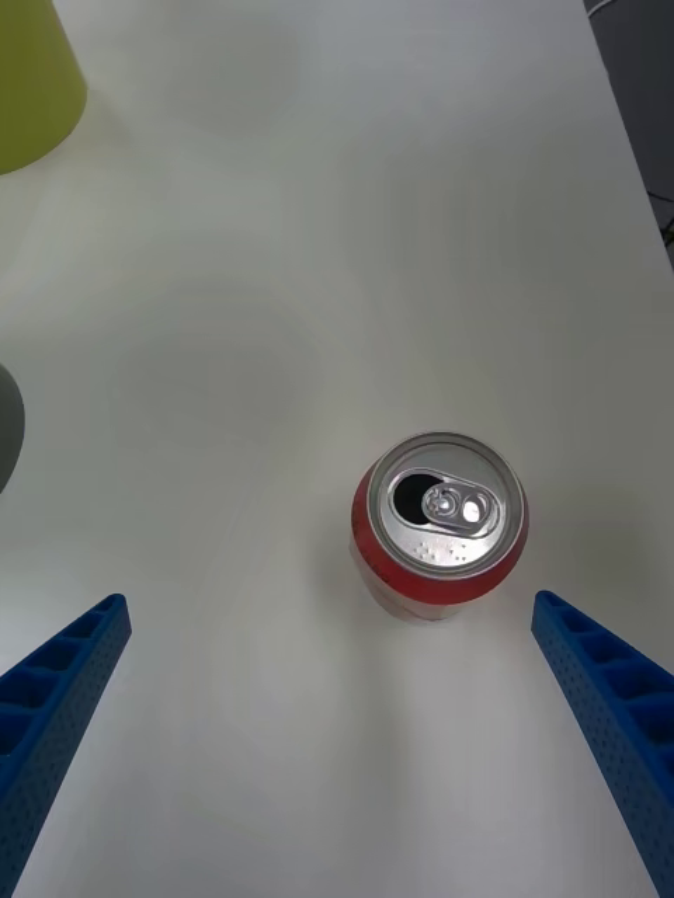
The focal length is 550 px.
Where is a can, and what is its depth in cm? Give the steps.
Pixel: (435, 525)
Edge pixels: (393, 448), (480, 596)
Size in pixels = √((480 - 393)² + (596 - 448)²) = 172 px
Actual size ≈ 6.1 cm
Depth = focal length · actual size / size in pixels = 550 · 6.1 / 172 = 19.5 cm
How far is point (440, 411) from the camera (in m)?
0.338
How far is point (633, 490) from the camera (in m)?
0.309
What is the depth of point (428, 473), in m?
0.201
